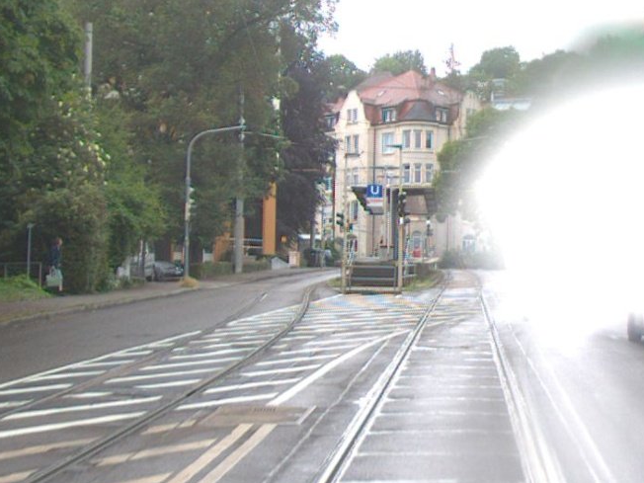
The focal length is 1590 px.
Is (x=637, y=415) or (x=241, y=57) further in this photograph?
(x=241, y=57)

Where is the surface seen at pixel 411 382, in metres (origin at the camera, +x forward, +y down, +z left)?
(18.40, 1.56, -1.03)

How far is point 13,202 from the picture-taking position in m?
52.5

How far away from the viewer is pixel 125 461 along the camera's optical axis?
11.9 m

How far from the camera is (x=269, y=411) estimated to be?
50.4 ft

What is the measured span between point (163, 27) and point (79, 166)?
70.7 ft

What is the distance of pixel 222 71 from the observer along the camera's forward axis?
75796mm

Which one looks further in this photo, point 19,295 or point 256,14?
point 256,14

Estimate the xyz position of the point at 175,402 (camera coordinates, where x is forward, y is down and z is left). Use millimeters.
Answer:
(16370, 1551, 1465)

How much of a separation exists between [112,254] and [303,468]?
44.6 m

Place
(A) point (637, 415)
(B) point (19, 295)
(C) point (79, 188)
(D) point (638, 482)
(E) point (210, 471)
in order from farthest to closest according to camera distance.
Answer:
(C) point (79, 188)
(B) point (19, 295)
(A) point (637, 415)
(E) point (210, 471)
(D) point (638, 482)

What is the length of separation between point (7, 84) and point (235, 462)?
1103 inches

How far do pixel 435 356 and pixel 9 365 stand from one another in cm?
588

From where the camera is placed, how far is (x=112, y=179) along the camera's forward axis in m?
58.3

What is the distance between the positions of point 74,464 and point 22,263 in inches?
1569

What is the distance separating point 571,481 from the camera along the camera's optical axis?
35.7 feet

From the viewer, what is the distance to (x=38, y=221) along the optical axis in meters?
50.9

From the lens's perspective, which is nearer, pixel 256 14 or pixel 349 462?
pixel 349 462

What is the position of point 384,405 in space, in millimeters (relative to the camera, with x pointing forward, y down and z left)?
(16143, 1573, -638)

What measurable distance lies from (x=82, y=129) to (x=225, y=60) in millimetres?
20431

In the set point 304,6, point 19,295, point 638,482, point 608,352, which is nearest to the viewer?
point 638,482

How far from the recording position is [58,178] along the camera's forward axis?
52713mm

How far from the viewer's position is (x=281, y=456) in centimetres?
1209
